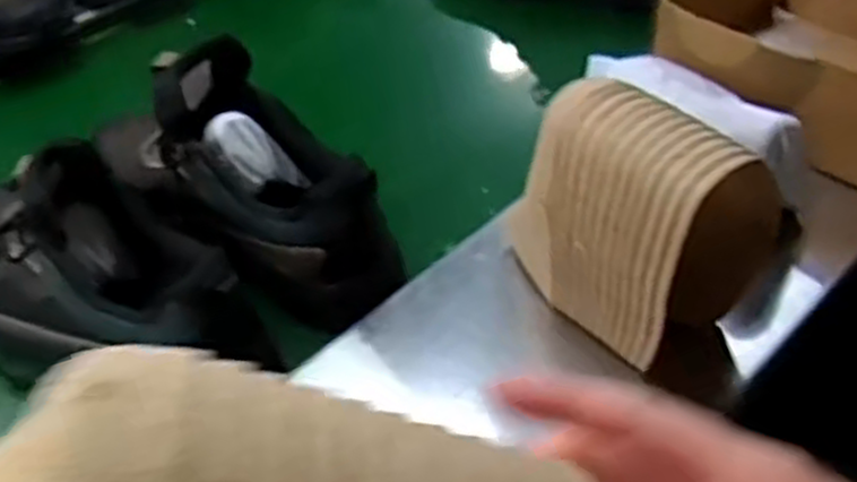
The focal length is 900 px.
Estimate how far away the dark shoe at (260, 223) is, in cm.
69.6
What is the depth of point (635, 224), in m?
0.54
